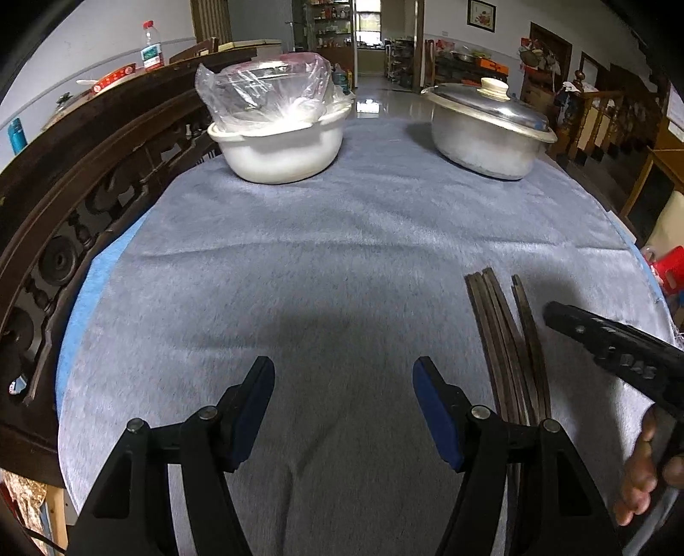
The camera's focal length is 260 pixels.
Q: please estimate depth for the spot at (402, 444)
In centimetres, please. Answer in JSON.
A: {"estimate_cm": 13.4}
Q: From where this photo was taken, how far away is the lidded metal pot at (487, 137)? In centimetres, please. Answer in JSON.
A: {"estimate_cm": 25.7}
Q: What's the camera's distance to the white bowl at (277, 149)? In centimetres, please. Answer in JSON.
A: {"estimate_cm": 24.4}
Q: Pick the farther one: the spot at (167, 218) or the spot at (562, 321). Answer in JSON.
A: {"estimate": "spot at (167, 218)"}
